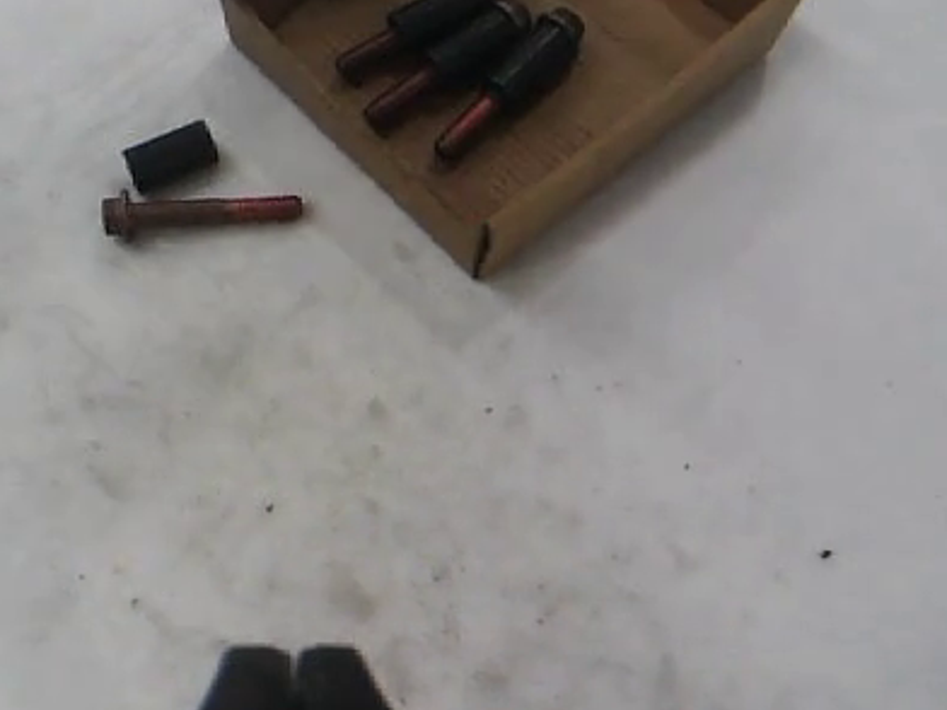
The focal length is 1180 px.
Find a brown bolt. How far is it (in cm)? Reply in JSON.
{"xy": [129, 216], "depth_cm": 43.6}
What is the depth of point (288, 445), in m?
0.413
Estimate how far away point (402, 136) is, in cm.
45.3
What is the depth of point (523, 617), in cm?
38.6
